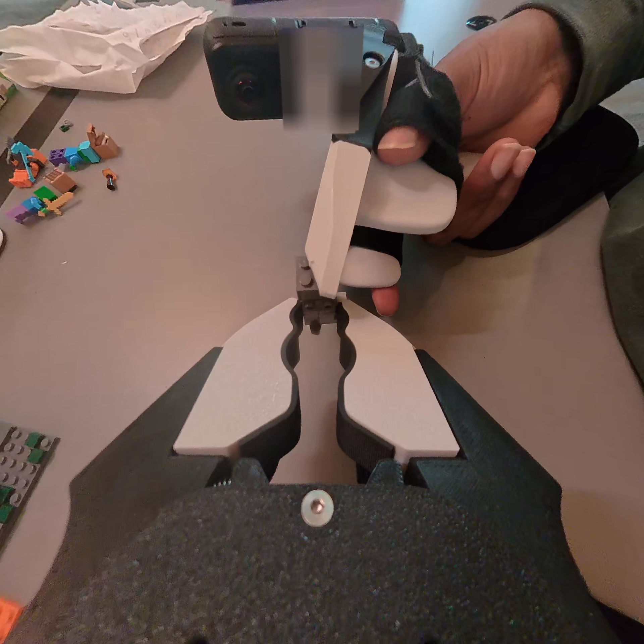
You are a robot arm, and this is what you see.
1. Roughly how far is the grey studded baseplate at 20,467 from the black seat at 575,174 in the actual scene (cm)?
The distance is about 43.6 cm.
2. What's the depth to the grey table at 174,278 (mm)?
Its depth is about 226 mm.
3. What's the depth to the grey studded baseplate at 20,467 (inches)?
Maybe 6.8 in.
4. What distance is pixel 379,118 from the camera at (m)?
The depth is 0.101 m.
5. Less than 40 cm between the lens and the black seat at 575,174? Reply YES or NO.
YES
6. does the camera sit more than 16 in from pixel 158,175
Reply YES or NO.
NO
